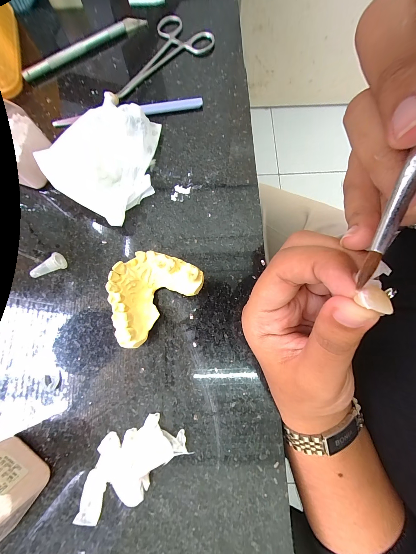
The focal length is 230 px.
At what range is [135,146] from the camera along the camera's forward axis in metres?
0.20

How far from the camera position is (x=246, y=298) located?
0.589 feet

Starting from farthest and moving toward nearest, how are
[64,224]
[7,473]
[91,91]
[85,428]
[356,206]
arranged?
1. [91,91]
2. [64,224]
3. [85,428]
4. [7,473]
5. [356,206]

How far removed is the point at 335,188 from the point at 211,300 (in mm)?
1228

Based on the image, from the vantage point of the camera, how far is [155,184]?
0.671ft

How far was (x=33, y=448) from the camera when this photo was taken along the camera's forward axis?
155 millimetres

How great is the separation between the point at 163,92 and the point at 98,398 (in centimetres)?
27.8

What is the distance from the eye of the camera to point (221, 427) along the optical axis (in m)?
0.16

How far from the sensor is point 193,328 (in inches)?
6.89

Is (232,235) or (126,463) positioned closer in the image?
(126,463)

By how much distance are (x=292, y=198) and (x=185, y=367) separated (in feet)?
1.44

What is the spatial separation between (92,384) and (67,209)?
14.3 centimetres

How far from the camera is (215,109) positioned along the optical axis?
22.3 centimetres

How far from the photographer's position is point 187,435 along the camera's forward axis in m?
0.16

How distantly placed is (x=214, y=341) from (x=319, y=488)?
11.6 centimetres

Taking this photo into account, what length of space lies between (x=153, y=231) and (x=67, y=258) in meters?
0.07

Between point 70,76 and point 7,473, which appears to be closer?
point 7,473

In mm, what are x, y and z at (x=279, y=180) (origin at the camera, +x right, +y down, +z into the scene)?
(339, -457, 1114)

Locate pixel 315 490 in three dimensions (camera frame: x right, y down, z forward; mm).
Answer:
(72, 142, 156)

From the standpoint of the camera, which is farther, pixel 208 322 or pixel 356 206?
pixel 208 322

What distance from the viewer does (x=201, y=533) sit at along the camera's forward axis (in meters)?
0.14

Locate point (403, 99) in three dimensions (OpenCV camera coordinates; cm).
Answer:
(5.7, -5.2, 6.9)

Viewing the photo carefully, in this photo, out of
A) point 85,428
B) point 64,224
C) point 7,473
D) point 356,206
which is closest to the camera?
point 356,206
